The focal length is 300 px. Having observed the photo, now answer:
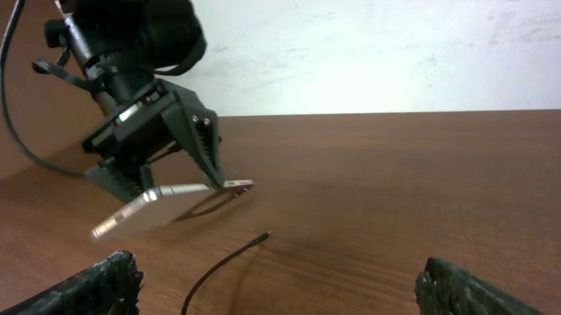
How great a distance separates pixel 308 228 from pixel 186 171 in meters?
0.31

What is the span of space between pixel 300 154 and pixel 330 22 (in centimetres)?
26.2

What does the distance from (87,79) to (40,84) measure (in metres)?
0.77

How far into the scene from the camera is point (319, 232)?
0.35m

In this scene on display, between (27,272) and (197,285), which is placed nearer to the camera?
(197,285)

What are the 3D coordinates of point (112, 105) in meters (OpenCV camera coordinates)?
(-0.149, -0.046, 0.265)

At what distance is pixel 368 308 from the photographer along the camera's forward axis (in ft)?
0.85

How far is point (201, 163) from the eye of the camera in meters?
0.25

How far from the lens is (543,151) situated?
1.287ft

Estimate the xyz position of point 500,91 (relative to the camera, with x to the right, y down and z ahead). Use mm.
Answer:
(375, -112, 502)

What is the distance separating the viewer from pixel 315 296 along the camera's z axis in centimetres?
27.9

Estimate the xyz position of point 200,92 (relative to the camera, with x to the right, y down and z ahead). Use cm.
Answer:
(-21.8, -17.7, 81.7)

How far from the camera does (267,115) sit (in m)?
0.75

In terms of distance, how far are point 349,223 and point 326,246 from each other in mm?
44

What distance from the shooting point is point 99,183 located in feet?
0.87

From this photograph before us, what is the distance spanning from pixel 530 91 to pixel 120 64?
59.4 centimetres

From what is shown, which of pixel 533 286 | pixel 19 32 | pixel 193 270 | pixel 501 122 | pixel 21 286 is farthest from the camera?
pixel 19 32

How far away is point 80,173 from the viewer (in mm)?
684

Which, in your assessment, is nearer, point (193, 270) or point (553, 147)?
point (193, 270)

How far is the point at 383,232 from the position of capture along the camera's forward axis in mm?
330

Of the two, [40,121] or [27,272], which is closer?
[27,272]

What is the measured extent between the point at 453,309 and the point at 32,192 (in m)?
0.83

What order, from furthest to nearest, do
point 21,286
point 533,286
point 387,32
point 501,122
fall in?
point 387,32
point 501,122
point 21,286
point 533,286
